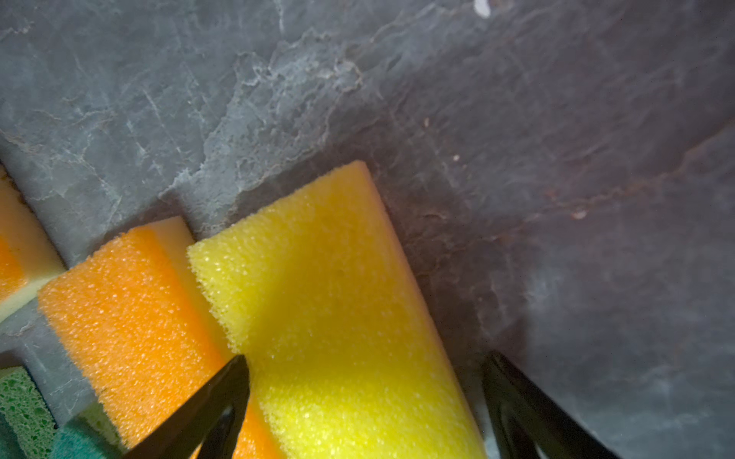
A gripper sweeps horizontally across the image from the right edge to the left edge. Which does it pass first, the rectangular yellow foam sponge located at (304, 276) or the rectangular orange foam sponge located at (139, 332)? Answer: the rectangular yellow foam sponge
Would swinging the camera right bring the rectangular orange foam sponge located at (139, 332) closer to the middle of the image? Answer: no
